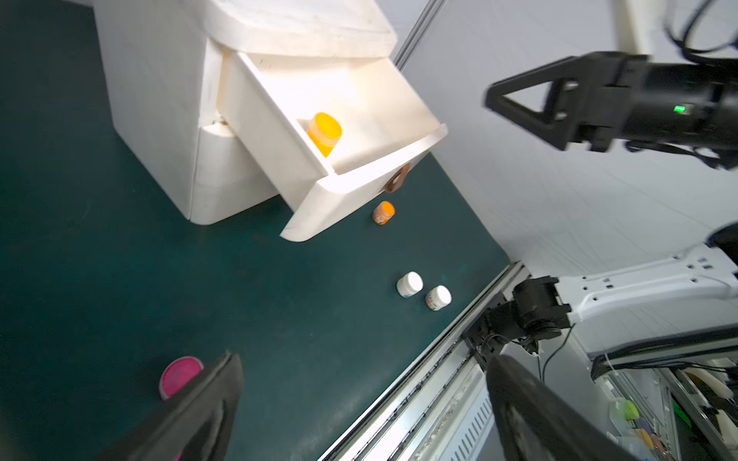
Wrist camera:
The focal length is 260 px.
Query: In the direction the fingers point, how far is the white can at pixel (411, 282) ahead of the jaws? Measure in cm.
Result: The forward offset of the white can at pixel (411, 282) from the gripper's fingertips along the approach axis is 28.7 cm.
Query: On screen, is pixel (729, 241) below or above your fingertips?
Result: In the frame, pixel (729, 241) is above the fingertips.
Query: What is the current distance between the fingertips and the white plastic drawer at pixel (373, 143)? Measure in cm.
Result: The straight-line distance between the gripper tips and the white plastic drawer at pixel (373, 143) is 30.7 cm.
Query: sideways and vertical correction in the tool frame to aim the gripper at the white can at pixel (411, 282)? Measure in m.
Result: To center the white can at pixel (411, 282) on the tool axis, the gripper moves 0.078 m to the right and 0.193 m down.
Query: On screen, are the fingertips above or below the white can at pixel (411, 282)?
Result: In the image, the fingertips are below the white can at pixel (411, 282).
